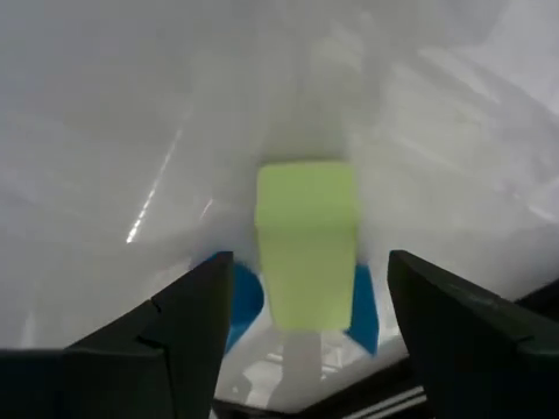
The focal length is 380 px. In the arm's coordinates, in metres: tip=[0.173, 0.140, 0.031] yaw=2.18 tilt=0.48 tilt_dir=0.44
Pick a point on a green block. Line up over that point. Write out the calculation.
Green block: at (306, 262)
Where the gripper would land: (321, 256)
Gap right in the picture ≈ -0.005 m
Gap up in the picture ≈ -0.003 m
Picture right, in the arm's axes = (cos(yaw), sin(yaw)) = (cos(2.18), sin(2.18)) = (-0.572, 0.820)
Picture up, in the arm's axes = (-sin(yaw), cos(yaw)) = (-0.820, -0.572)
Move = gap right · picture right + gap up · picture up = -0.005 · (-0.572, 0.820) + (-0.003) · (-0.820, -0.572) = (0.005, -0.002) m
New position = tip + move = (0.173, 0.140) + (0.005, -0.002) = (0.178, 0.138) m
Distance to move = √(0.005² + (-0.002)²) = 0.005 m
Lined up already (within 0.02 m)? 0.005 < 0.02, so yes
